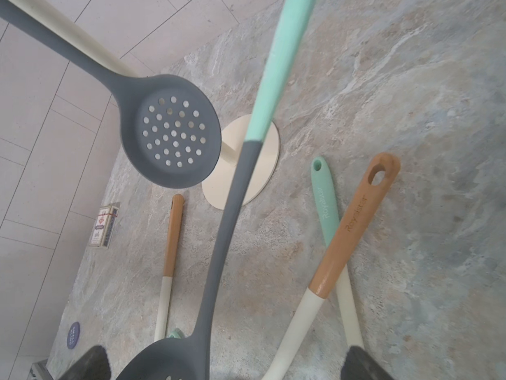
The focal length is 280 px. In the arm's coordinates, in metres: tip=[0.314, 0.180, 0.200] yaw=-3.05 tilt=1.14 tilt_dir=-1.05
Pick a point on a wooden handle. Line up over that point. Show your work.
Wooden handle: pixel (369, 195)
Going straight down, the gripper lands at: (387, 365)
Gap right in the picture: about 0.027 m (as if seen from straight overhead; perspective puts the point's pixel left of the landing spot)
Gap up in the picture: about 0.113 m
Picture right, in the arm's axes = (cos(yaw), sin(yaw)) = (cos(-3.05), sin(-3.05)) = (-0.996, -0.091)
Picture up, in the arm's axes = (-sin(yaw), cos(yaw)) = (0.091, -0.996)
Move = gap right * picture right + gap up * picture up = 0.027 * (-0.996, -0.091) + 0.113 * (0.091, -0.996) = (-0.017, -0.115) m
New position = tip + move = (0.314, 0.180) + (-0.017, -0.115) = (0.297, 0.065) m
Distance to move = sqrt((-0.017)^2 + (-0.115)^2) = 0.116 m
Lined up before moving (within 0.02 m)? 0.116 >= 0.02, so no
